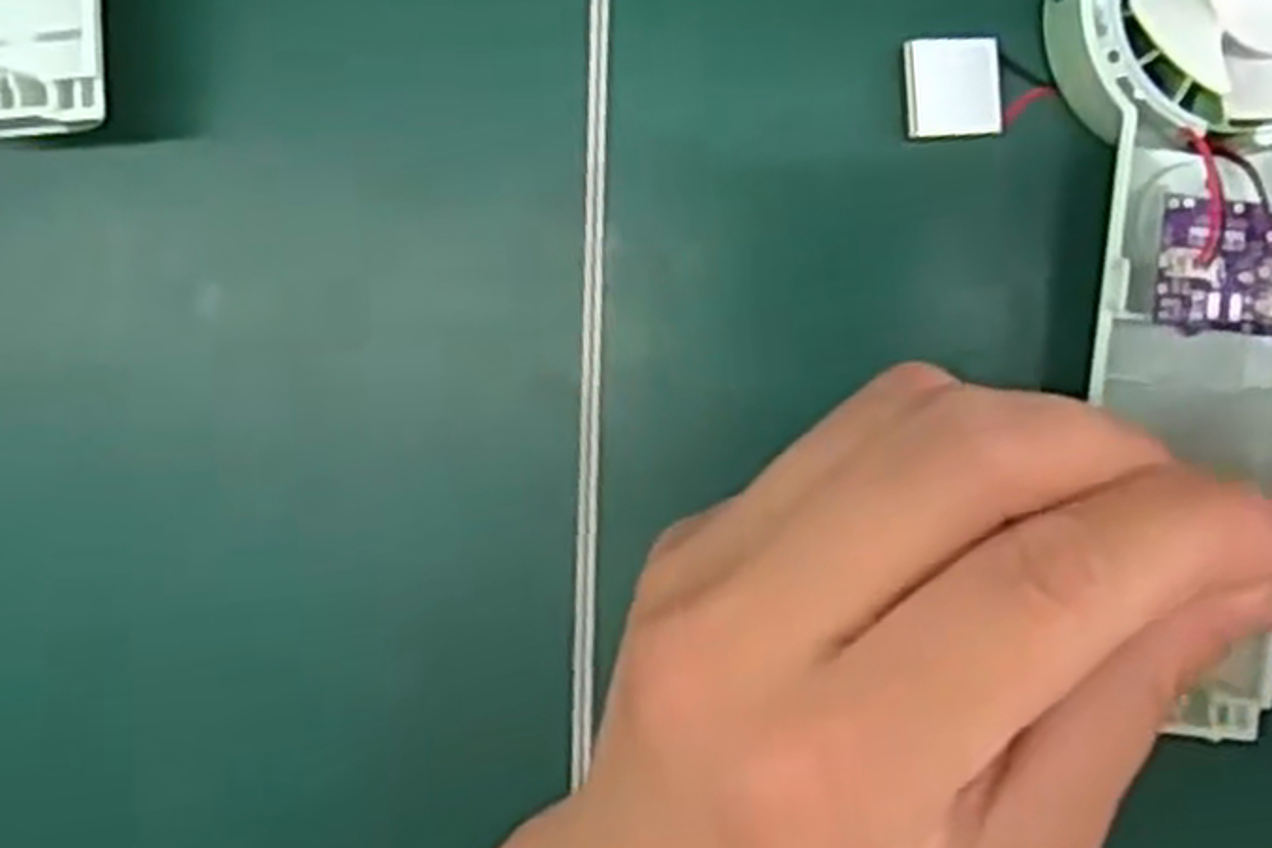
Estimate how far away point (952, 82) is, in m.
0.28
